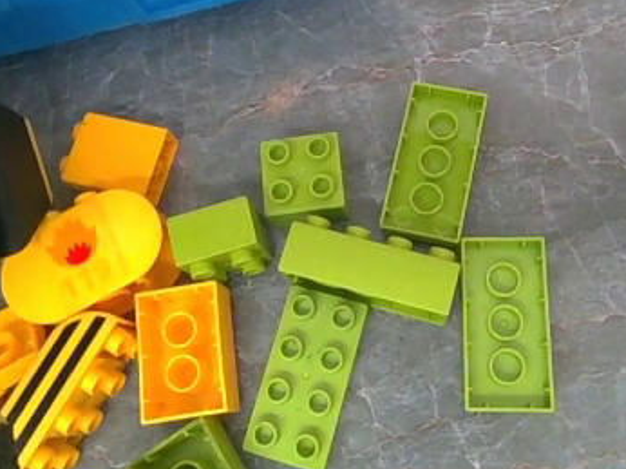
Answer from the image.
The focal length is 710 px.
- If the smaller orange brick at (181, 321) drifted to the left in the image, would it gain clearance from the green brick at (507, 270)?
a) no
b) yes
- b
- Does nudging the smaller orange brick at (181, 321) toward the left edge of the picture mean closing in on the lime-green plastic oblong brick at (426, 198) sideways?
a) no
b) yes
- a
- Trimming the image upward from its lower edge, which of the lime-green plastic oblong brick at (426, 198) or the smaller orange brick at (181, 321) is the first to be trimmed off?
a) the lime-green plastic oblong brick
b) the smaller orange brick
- b
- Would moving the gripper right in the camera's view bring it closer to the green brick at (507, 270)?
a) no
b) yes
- b
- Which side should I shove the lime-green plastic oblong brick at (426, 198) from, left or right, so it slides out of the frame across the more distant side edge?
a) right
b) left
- a
